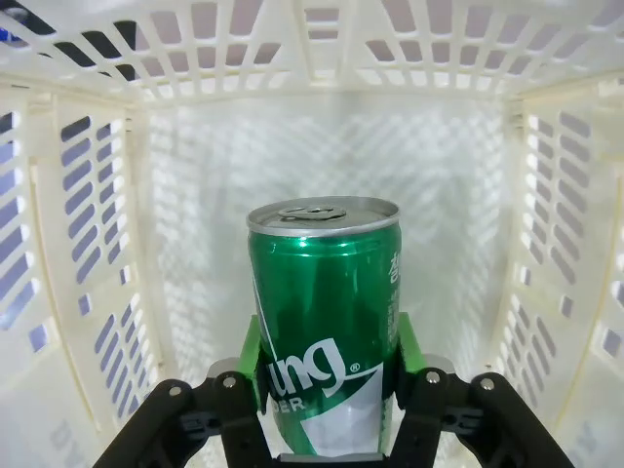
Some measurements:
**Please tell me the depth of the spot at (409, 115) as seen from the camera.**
18.3 cm

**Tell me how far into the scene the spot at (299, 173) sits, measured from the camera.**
19.5 cm

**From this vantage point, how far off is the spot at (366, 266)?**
10.3 cm

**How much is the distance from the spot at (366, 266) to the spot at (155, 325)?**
17.8 cm

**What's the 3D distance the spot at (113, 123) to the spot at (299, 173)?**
11.0 cm

